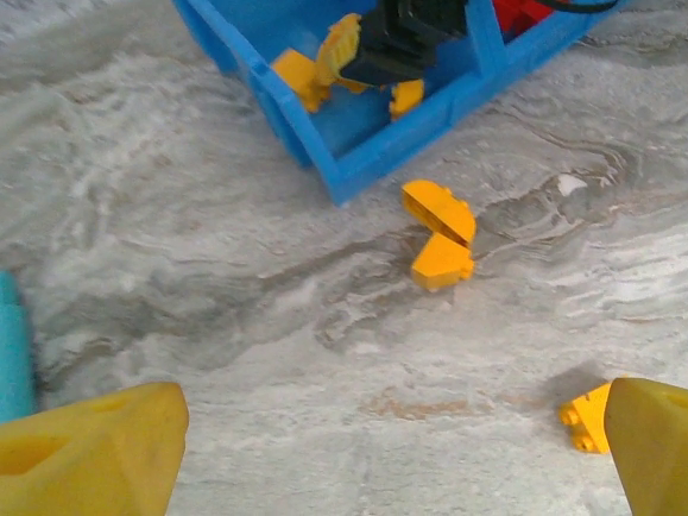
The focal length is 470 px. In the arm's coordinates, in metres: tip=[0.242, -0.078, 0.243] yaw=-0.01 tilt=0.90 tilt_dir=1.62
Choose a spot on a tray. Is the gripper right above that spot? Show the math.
Tray: at (398, 145)
Going straight down, the gripper lands at: (421, 441)
Error right in the picture ≈ -0.009 m
Error up in the picture ≈ 0.194 m
Picture right, in the arm's axes = (cos(yaw), sin(yaw)) = (cos(-0.01), sin(-0.01)) = (1.000, -0.010)
Picture up, in the arm's axes = (-sin(yaw), cos(yaw)) = (0.010, 1.000)
Move = error right · picture right + error up · picture up = -0.009 · (1.000, -0.010) + 0.194 · (0.010, 1.000) = (-0.007, 0.194) m
Target = tip + move = (0.242, -0.078) + (-0.007, 0.194) = (0.235, 0.116) m
Distance to move = √((-0.007)² + 0.194²) = 0.194 m
Lined up (within 0.02 m)? 0.194 ≥ 0.02, so no
